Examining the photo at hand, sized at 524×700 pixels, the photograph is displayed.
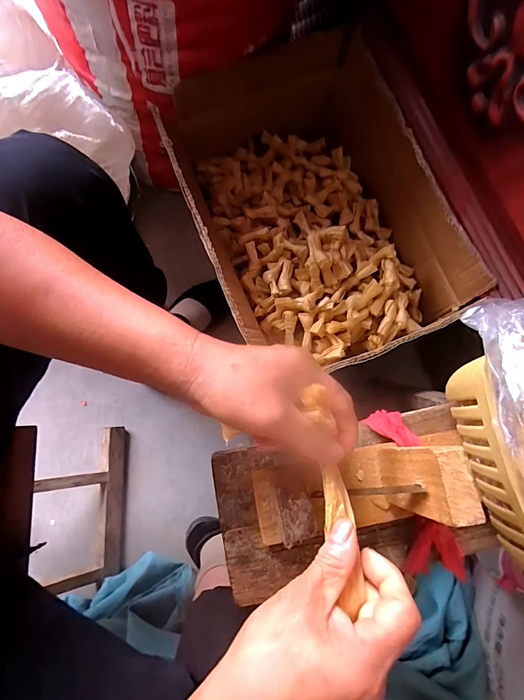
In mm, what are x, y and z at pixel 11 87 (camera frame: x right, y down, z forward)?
(-274, -287, 400)

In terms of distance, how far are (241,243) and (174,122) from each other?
0.221m

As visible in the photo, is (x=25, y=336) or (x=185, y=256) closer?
(x=25, y=336)

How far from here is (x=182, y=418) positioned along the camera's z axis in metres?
0.678

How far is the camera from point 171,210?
0.746m

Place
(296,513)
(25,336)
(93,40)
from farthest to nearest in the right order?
(93,40) → (296,513) → (25,336)

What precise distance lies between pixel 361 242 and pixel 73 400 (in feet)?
1.934

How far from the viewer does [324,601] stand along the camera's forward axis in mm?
213

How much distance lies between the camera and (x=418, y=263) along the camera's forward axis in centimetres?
56.1

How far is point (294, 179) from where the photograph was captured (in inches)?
24.68

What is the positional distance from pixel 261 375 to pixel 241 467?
12.6cm

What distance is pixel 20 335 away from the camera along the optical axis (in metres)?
0.251

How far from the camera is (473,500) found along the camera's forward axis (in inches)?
8.16

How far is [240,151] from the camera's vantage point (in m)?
0.644

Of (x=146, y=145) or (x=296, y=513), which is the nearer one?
(x=296, y=513)

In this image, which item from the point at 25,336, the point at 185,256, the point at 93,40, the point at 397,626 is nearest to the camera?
the point at 397,626

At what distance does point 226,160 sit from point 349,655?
2.246ft

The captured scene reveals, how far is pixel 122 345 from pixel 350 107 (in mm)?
580

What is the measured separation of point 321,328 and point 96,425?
45.8cm

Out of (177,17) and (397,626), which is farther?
(177,17)

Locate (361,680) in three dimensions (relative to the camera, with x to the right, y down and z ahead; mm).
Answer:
(49, 162, 180)

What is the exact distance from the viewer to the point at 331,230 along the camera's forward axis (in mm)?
537

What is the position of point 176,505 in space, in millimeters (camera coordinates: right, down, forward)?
(-152, 277, 652)
